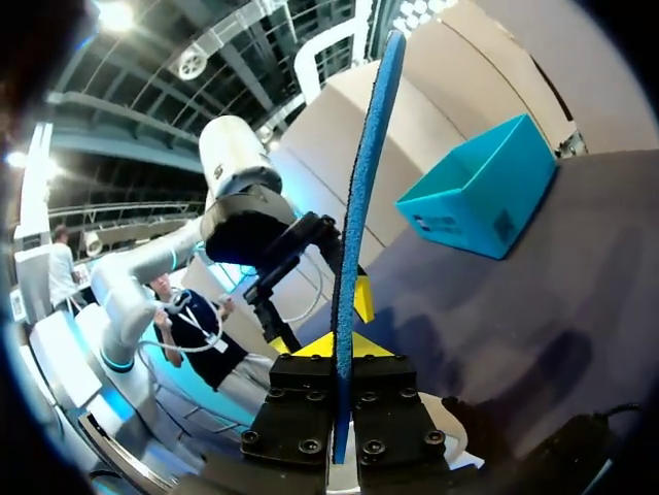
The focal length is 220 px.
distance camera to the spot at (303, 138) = 66 in
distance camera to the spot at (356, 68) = 54 in
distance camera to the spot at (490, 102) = 47 in
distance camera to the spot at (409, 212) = 22 in
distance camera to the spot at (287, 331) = 8 in
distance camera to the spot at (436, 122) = 61 in
